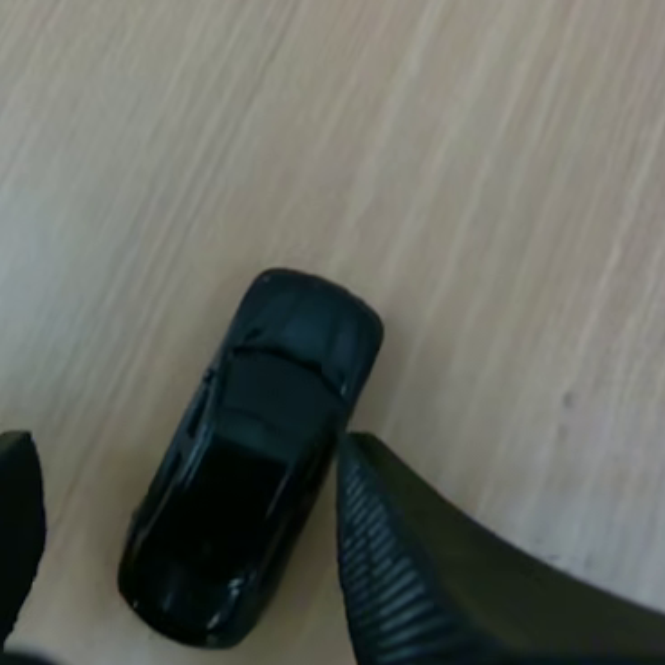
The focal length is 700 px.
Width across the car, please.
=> I'd estimate 3cm.
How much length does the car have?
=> Roughly 7cm at its longest.
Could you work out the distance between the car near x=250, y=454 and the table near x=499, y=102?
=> About 9cm apart.
